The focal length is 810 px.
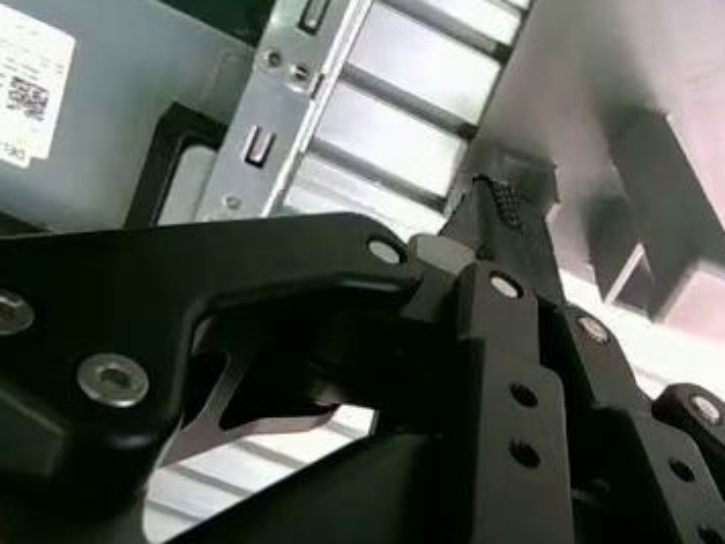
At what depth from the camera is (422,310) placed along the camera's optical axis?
119 mm

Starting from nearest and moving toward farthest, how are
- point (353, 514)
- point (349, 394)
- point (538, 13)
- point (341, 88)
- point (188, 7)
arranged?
point (353, 514) < point (349, 394) < point (188, 7) < point (538, 13) < point (341, 88)

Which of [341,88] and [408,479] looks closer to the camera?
[408,479]

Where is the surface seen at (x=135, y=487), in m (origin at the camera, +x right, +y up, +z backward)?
(-0.022, -0.021, -0.079)

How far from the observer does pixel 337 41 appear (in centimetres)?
18.8

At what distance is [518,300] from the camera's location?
0.120 m

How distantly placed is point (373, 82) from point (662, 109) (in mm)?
130

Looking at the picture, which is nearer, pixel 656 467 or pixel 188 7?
pixel 656 467

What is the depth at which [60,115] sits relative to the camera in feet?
0.732

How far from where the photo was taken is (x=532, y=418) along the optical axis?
0.091 m

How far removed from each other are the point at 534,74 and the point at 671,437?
275 mm

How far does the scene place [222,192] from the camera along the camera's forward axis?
214 mm

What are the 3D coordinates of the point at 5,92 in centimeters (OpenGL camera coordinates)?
(-9.4, 4.7, -22.2)

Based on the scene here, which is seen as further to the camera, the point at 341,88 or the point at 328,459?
the point at 341,88

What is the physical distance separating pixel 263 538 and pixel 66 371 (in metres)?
0.024

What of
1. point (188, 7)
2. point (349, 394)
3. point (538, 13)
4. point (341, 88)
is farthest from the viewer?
point (341, 88)

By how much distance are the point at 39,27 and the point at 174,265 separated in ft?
0.465

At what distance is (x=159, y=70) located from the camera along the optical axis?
213 mm

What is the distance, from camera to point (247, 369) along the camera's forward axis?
10.9cm

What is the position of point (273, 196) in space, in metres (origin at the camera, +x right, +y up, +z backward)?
(-0.023, 0.020, -0.213)

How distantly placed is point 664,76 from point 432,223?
129 millimetres

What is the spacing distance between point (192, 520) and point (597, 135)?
0.354 m

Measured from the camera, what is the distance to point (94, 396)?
76 mm
